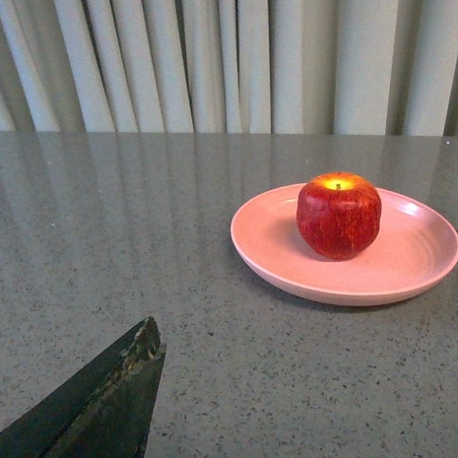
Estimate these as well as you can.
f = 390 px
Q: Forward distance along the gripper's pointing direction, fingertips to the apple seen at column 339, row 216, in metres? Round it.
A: 0.19 m
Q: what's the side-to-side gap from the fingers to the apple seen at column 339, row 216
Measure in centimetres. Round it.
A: 4 cm right
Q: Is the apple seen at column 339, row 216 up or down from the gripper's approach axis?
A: down
